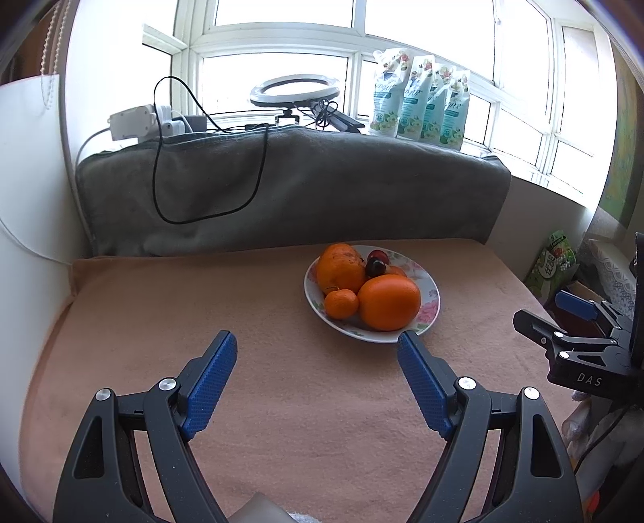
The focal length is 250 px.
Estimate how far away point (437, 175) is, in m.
0.365
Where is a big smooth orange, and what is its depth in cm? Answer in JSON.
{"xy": [389, 302], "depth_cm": 25.4}
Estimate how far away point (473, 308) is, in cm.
32.1
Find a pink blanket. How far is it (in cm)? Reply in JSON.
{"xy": [241, 322], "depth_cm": 28.7}
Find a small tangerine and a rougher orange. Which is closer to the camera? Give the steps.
Small tangerine: pixel (341, 304), depth ≈ 25.7 cm
Rougher orange: pixel (340, 267), depth ≈ 28.3 cm
Compare the depths: 25.7 < 28.3
Answer: small tangerine
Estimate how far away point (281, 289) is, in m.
0.335
